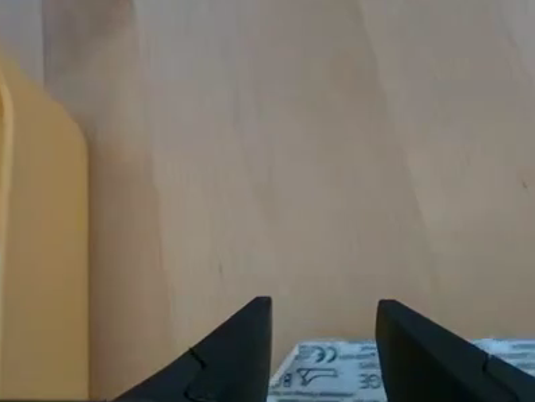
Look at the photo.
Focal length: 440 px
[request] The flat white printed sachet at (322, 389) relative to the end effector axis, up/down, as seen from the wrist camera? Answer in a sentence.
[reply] The gripper's vertical error to the flat white printed sachet at (322, 389), expressed in its own frame, is 0.035 metres down.
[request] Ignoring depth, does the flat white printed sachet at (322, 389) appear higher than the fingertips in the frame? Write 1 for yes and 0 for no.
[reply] 0.
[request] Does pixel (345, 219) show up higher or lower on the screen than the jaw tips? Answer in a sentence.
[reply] In the picture, pixel (345, 219) appears higher than the jaw tips.
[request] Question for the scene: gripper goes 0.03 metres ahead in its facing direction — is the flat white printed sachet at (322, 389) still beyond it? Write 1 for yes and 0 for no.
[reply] 0
